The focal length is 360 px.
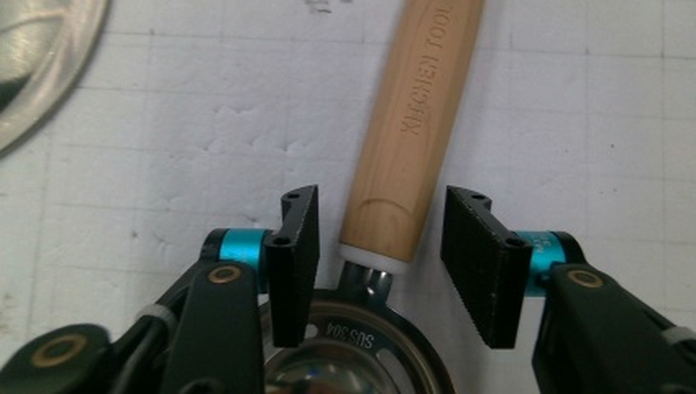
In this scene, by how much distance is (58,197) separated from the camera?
11.6 centimetres

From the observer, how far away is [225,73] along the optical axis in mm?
118

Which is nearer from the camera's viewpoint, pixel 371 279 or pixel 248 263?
pixel 248 263

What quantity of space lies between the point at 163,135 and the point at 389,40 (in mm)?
81

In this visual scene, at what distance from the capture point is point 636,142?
113 millimetres

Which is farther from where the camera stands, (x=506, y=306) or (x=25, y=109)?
(x=25, y=109)

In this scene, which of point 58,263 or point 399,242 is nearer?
point 399,242

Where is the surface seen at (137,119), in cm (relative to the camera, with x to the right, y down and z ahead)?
(-7.0, -2.6, 11.7)

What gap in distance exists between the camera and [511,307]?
0.07 metres

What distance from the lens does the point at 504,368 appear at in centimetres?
10.9

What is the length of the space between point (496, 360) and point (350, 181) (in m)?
0.07

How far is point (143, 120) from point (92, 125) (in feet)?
0.06

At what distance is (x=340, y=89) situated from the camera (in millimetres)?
116

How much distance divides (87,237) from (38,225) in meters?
0.02

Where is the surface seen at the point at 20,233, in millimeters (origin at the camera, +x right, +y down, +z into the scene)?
(-107, 12, 115)

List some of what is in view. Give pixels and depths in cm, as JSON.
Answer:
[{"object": "round steel bowl", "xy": [353, 361], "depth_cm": 9.8}, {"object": "light wooden handle", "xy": [411, 130], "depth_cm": 9.5}]

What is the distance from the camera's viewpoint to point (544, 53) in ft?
0.38

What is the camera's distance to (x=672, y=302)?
0.11 metres
